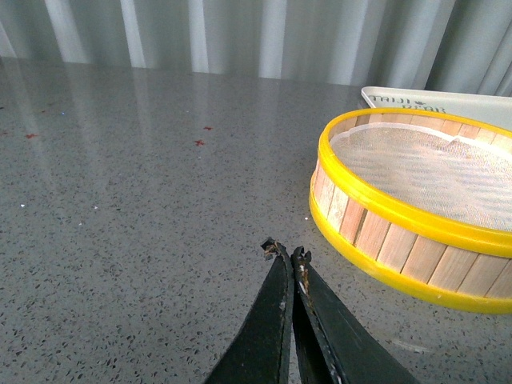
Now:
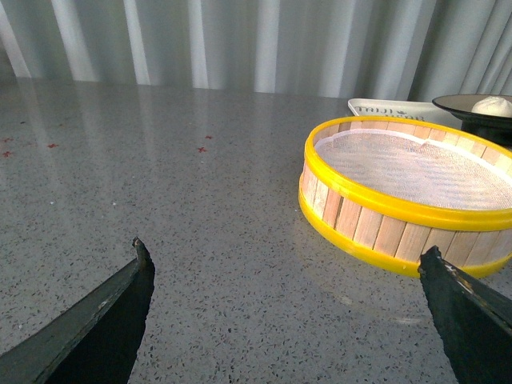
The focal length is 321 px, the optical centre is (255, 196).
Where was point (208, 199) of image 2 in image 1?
[205, 203]
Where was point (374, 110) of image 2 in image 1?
[390, 99]
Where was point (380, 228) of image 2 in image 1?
[412, 249]
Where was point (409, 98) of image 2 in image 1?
[426, 87]
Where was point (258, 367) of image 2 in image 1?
out of view
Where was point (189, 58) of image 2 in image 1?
[188, 39]
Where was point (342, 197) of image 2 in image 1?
[365, 209]
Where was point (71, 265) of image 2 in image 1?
[37, 287]
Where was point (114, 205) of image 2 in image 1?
[96, 209]
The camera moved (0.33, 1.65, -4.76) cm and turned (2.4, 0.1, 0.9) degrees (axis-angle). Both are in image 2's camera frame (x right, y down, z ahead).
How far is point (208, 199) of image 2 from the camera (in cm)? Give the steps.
In image 1: (205, 203)
Lens distortion: small
Without the rotation = (205, 203) rotated by (-2.4, -0.1, -0.9) degrees = (205, 217)
Parallax in y = 217 - 199 = 18 px
Pixels from centre = 217 - 196 = 21 px
Depth = (focal length * move down - pixels from centre * move ahead) / parallax = (321 * 1.65 - 21 * (-4.76)) / 18 = (529.65 - (-99.96)) / 18 = 629.61 / 18 = 35.0 cm
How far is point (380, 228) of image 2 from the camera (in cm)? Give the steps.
In image 1: (412, 249)
Lens distortion: small
Without the rotation = (412, 249) rotated by (-2.4, -0.1, -0.9) degrees = (413, 260)
Parallax in x = 413 - 380 = 33 px
Pixels from centre = 413 - 255 = 158 px
Depth = (focal length * move right - pixels from centre * move ahead) / parallax = (321 * 0.33 - 158 * (-4.76)) / 33 = (105.93 - (-752.08)) / 33 = 858.01 / 33 = 26.0 cm
